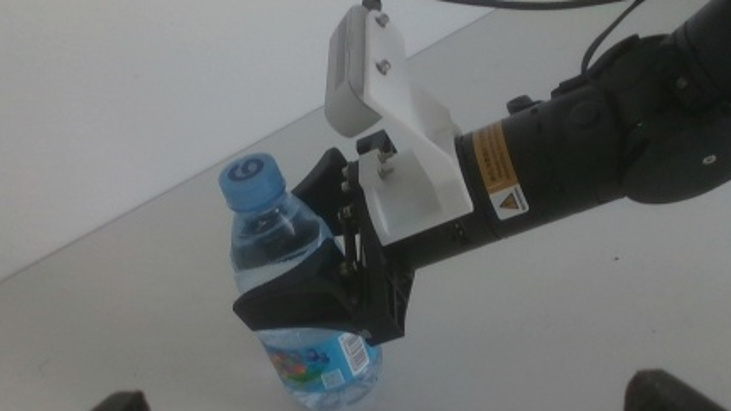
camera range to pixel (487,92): 30 inches
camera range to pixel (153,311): 23 inches
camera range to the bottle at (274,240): 16 inches
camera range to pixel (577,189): 14 inches
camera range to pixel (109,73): 24 inches
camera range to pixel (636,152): 14 inches
